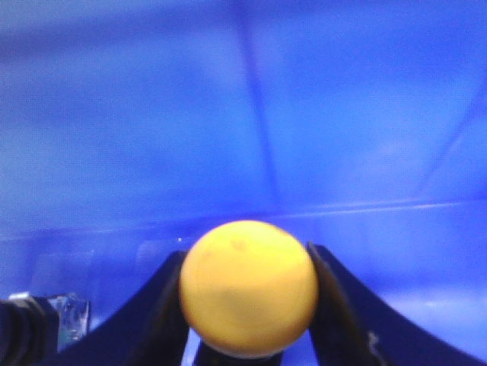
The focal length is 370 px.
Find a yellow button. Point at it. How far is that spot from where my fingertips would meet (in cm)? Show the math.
Where the fingertips would meet: at (250, 277), depth ≈ 11.7 cm
Yellow button: at (249, 282), depth ≈ 9.7 cm
Forward = object depth − fingertip depth = 9.7 − 11.7 = -2.0 cm
Right of the fingertips ≈ -0.1 cm
Down from the fingertips ≈ -0.4 cm
Total distance = √(forward² + right² + down²) = √((-2.0)² + (-0.1)² + (-0.4)²) = 2.0 cm
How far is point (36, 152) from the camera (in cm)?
13.7
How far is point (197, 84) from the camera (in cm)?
10.9
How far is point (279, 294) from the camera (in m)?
0.096
